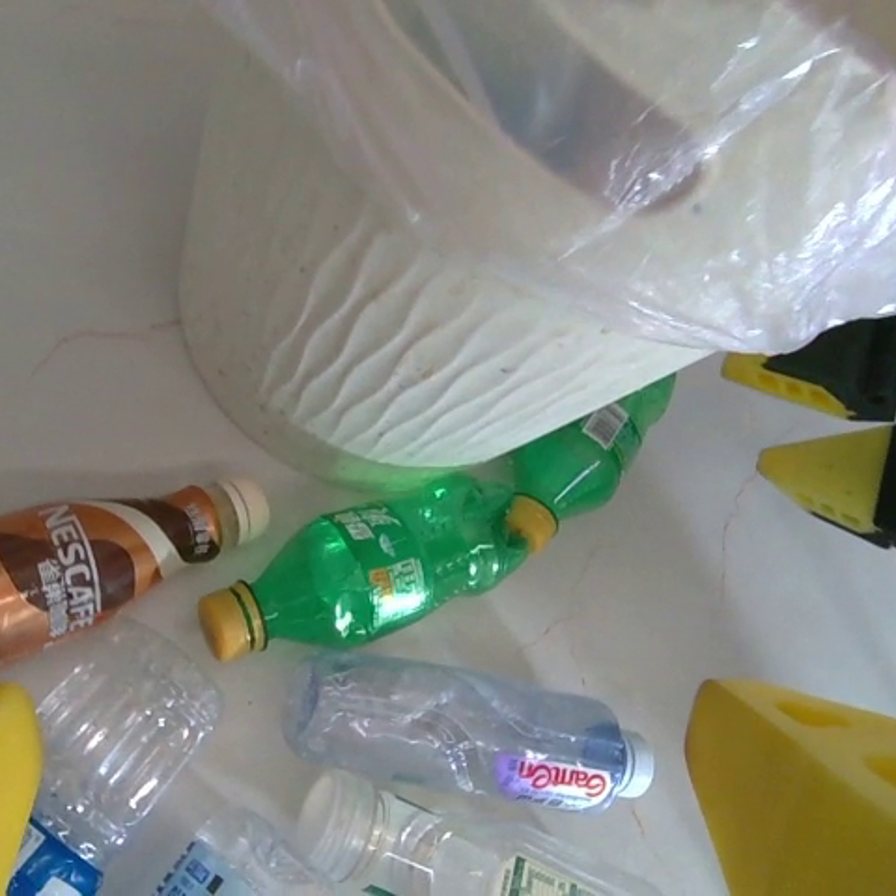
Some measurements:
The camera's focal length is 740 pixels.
- the green bottle at 363,570 offset left or right of the fingertips: right 0.003 meters
- remaining stroke from the jaw tips to the green bottle at 363,570: 0.196 meters
